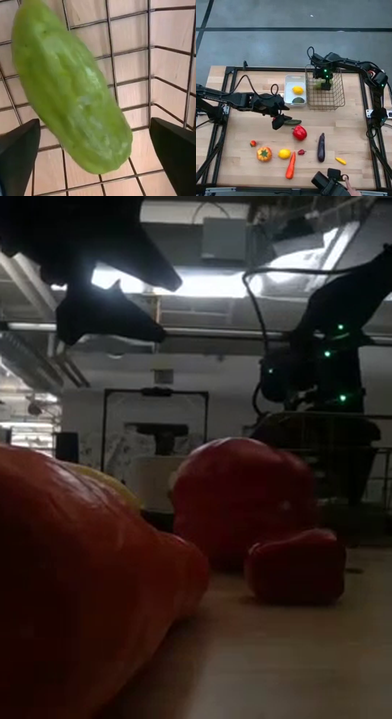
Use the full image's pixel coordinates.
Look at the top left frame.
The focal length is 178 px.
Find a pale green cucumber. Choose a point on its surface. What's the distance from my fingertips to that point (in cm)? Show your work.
Where the fingertips would meet: at (93, 127), depth: about 10.9 cm
Pale green cucumber: at (67, 86), depth: about 9.6 cm
Ahead = object depth - fingertip depth = 9.6 - 10.9 = -1.3 cm
Right of the fingertips: about -1.5 cm
Down from the fingertips: about -2.4 cm
Distance = sqrt(ahead^2 + right^2 + down^2) = sqrt((-1.3)^2 + (-1.5)^2 + (-2.4)^2) = 3.1 cm
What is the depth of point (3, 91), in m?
0.142
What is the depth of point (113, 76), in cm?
14.4
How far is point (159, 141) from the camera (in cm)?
9.5
